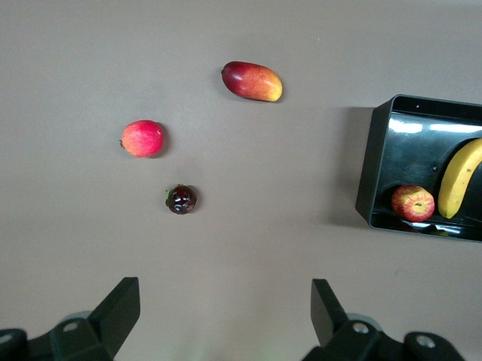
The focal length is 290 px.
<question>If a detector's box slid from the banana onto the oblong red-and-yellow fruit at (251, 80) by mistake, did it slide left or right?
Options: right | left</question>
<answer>left</answer>
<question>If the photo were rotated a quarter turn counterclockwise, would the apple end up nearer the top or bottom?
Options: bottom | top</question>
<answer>top</answer>
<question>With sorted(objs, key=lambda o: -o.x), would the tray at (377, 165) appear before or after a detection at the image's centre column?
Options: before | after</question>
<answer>before</answer>
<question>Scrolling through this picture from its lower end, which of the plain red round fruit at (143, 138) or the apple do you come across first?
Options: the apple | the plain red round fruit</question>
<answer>the apple</answer>
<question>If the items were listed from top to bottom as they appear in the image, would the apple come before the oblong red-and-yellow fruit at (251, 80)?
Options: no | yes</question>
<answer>no</answer>
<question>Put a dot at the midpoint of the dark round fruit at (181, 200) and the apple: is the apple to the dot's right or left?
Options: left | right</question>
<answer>right</answer>
